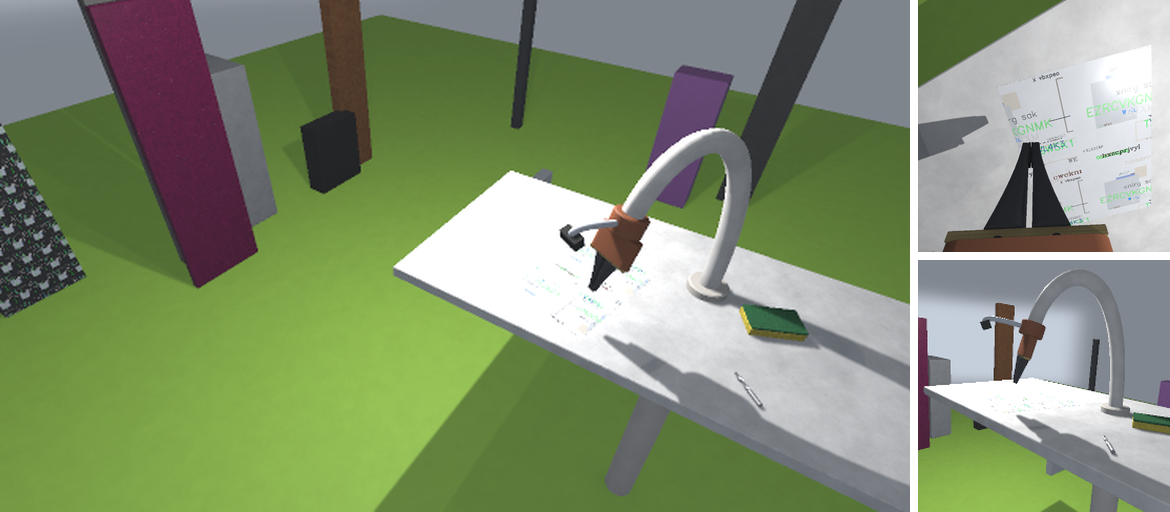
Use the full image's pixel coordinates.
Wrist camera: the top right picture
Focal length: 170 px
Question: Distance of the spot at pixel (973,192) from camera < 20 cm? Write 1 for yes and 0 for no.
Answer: 0

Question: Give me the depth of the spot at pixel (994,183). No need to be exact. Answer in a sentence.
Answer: Looking through the camera, the spot at pixel (994,183) is about 28 cm away.

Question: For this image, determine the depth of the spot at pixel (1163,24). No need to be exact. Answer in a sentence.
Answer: The scene depth at the spot at pixel (1163,24) is 21 cm.

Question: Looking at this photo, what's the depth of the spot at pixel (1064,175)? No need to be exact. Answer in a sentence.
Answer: The depth of the spot at pixel (1064,175) is 29 cm.

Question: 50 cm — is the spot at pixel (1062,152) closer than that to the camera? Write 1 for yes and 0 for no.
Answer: 1

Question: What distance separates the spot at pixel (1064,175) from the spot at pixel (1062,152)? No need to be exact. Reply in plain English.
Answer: Straight-line distance, the spot at pixel (1064,175) to the spot at pixel (1062,152): 5 cm.

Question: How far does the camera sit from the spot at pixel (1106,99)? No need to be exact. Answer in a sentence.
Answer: The camera is separated from the spot at pixel (1106,99) by 24 cm.

